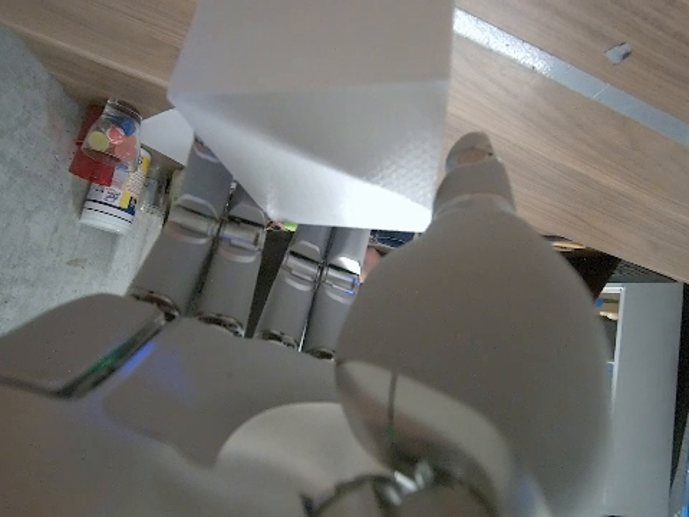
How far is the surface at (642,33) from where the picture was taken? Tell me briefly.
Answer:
23.7 cm.
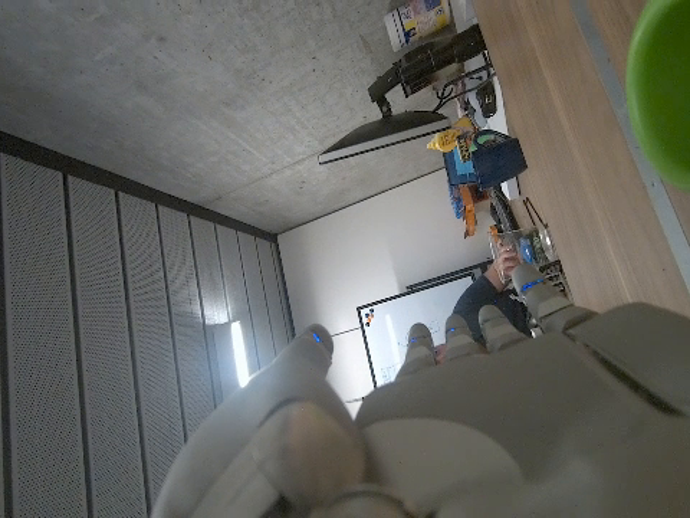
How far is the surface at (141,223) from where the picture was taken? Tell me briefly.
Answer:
167.8 cm.
